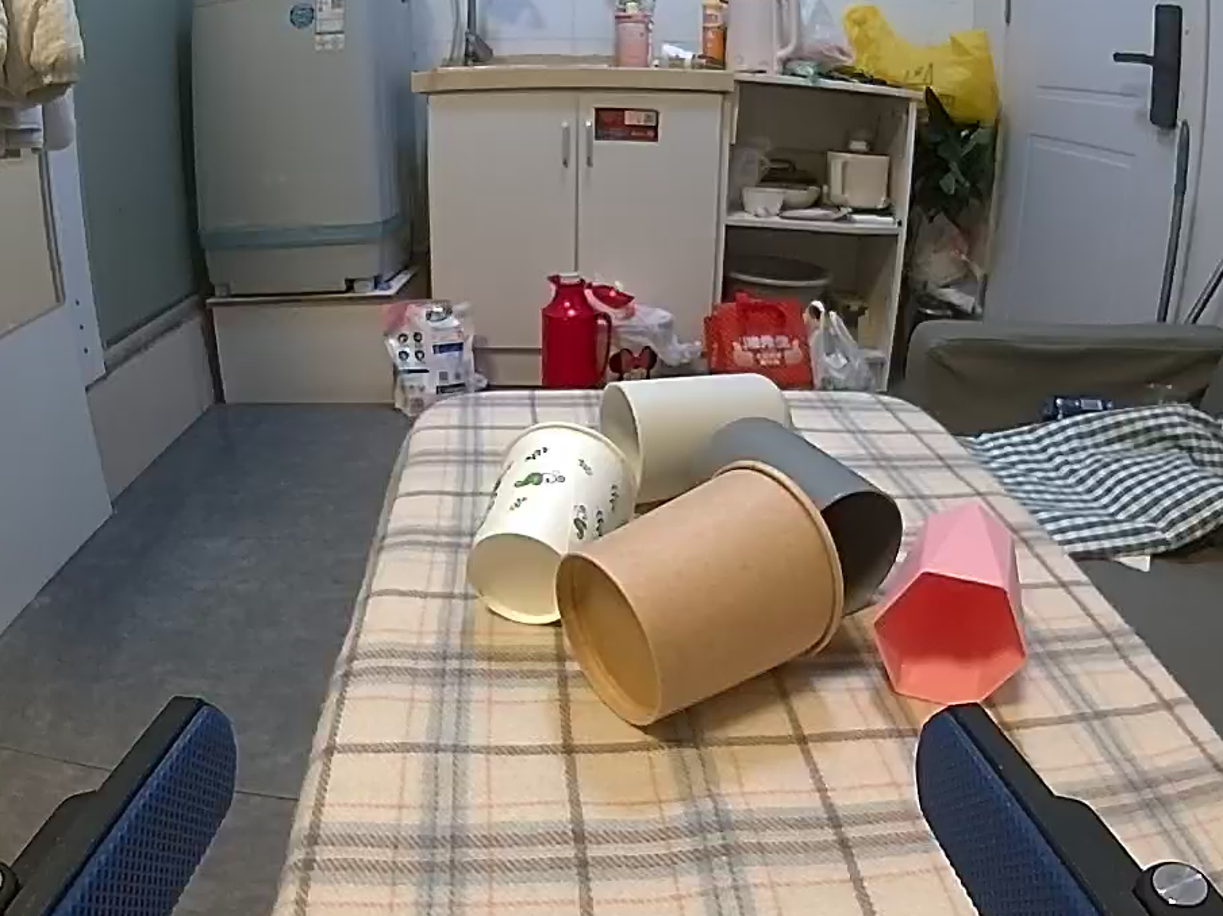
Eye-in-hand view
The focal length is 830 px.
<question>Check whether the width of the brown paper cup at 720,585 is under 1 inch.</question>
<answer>no</answer>
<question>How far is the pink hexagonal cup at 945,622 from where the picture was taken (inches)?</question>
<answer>13 inches</answer>
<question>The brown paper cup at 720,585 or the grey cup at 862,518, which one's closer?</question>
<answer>the brown paper cup</answer>
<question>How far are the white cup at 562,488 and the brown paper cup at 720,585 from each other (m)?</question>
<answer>0.11 metres</answer>
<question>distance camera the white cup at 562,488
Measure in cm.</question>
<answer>38 centimetres</answer>
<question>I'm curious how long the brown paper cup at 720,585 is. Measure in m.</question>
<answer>0.11 metres</answer>
